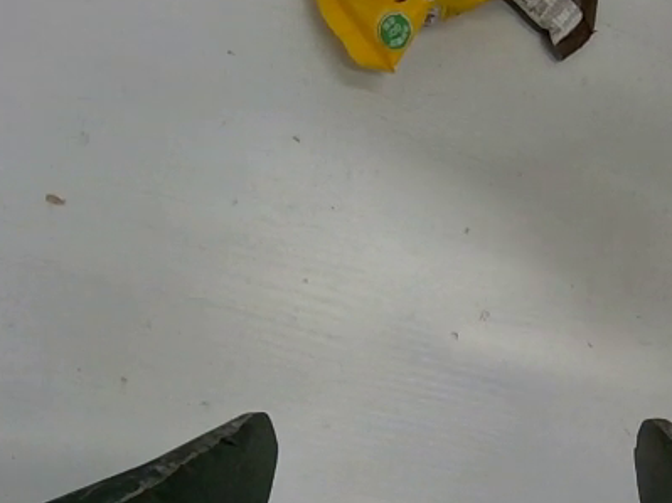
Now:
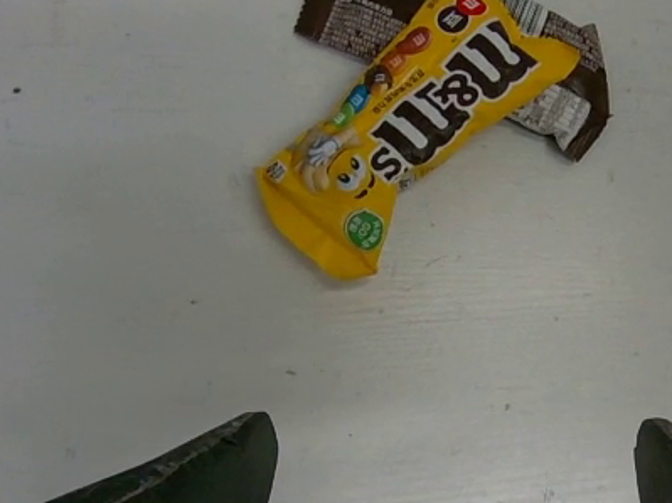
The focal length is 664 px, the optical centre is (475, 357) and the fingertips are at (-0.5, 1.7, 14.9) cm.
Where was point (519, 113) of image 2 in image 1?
[528, 2]
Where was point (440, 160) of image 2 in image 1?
[465, 3]
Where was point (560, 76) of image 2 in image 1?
out of view
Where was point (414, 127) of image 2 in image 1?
out of view
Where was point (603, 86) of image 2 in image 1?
[594, 5]
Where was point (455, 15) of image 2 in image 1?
out of view
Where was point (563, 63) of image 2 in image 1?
out of view
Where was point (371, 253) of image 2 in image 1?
[394, 53]
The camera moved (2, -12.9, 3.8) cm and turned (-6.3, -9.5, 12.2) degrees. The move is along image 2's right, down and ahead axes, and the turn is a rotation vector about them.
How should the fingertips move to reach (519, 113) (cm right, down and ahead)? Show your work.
Same point in image 1: (528, 2)
Lens distortion: small
With the camera's turn undone = (528, 2) rotated by (6.3, 9.5, -12.2) degrees = (556, -121)
Parallax in y = -121 - 113 = -234 px
Pixels from centre = -121 - 357 = -478 px
Depth = (focal length × move down - pixels from centre × move ahead) / parallax = (664 × (-12.9) - (-478) × 3.8) / (-234) = (-8565.6 - (-1816.4)) / (-234) = -6749.2 / (-234) = 28.8 cm
Right of the camera = (x - centre x) × depth / focal length = (519 - 475) × 28.8 / 664 = 1.9 cm
Down from the camera = (y - centre y) × depth / focal length = (113 - 357) × 28.8 / 664 = -10.6 cm
From the fingertips = (right, down, depth) - fingertips = (1.9, -10.6, 28.8) - (-0.5, 1.7, 14.9) = (2.4, -12.3, 13.9) cm
Is that point where the fingertips would close? no
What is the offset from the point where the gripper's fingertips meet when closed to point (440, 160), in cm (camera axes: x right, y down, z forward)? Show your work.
Same point in image 1: (465, 3)
Lens distortion: small
With the camera's turn undone = (465, 3) rotated by (6.3, 9.5, -12.2) degrees = (490, -98)
Parallax in y = -98 - 160 = -258 px
Pixels from centre = -98 - 357 = -455 px
Depth = (focal length × move down - pixels from centre × move ahead) / parallax = (664 × (-12.9) - (-455) × 3.8) / (-258) = (-8565.6 - (-1729)) / (-258) = -6836.6 / (-258) = 26.5 cm
Right of the camera = (x - centre x) × depth / focal length = (440 - 475) × 26.5 / 664 = -1.4 cm
Down from the camera = (y - centre y) × depth / focal length = (160 - 357) × 26.5 / 664 = -7.9 cm
From the fingertips = (right, down, depth) - fingertips = (-1.4, -7.9, 26.5) - (-0.5, 1.7, 14.9) = (-0.9, -9.6, 11.6) cm
Is that point where the fingertips would close? no
